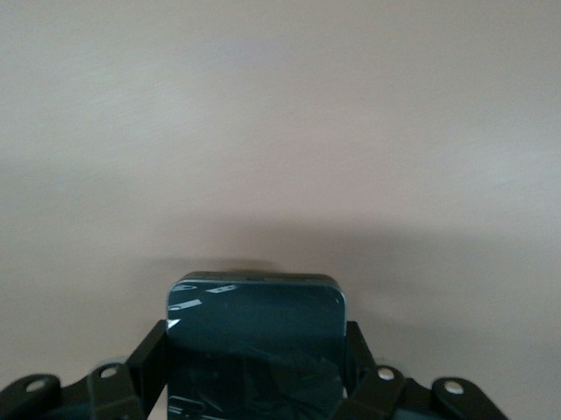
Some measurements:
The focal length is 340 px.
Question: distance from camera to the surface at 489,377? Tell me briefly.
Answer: The camera is separated from the surface at 489,377 by 19.4 cm.

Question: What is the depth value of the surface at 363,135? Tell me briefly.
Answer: The camera is separated from the surface at 363,135 by 17.7 cm.

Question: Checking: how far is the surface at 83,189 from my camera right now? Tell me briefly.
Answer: The depth of the surface at 83,189 is 17.4 cm.

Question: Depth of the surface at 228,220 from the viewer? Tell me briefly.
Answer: From where the picture was taken, the surface at 228,220 is about 17.9 cm away.

